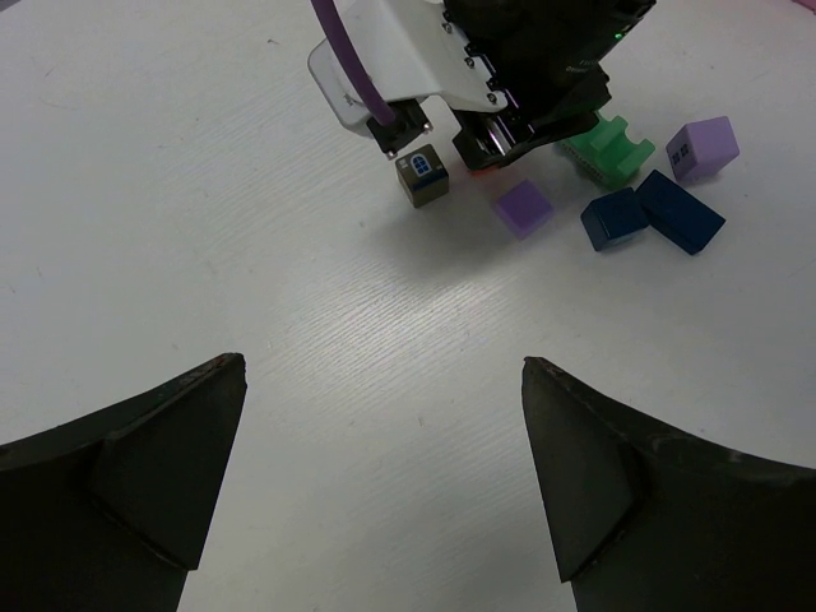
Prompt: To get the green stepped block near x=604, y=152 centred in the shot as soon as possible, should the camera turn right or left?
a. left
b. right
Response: b

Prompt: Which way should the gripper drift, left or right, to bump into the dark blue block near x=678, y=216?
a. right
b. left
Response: a

